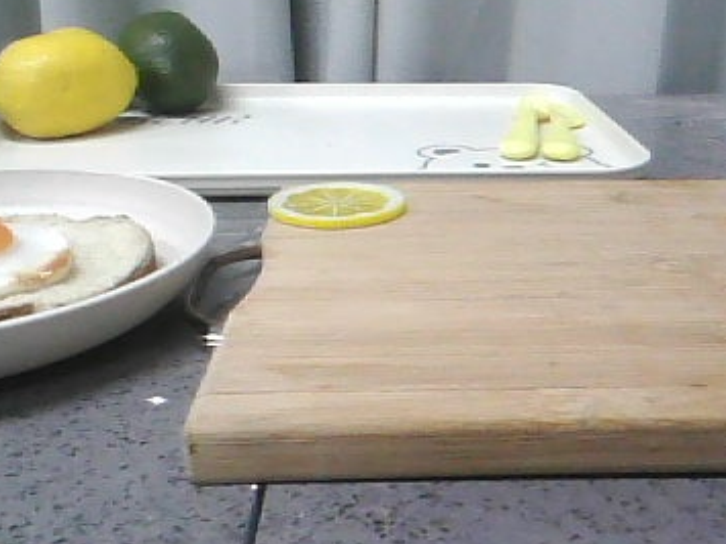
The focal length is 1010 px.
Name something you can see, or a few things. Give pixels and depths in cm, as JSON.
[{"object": "green lime", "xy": [174, 56], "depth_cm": 65.6}]
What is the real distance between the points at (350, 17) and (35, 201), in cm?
39.0
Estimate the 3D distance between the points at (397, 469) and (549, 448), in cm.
3.9
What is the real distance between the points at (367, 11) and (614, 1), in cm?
19.5
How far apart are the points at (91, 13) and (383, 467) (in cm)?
64.4
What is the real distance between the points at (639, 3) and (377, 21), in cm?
20.4
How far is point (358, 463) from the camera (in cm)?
25.8
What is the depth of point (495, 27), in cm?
83.5
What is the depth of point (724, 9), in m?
0.857
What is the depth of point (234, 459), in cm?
25.5
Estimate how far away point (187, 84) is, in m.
0.665
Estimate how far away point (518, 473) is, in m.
0.261
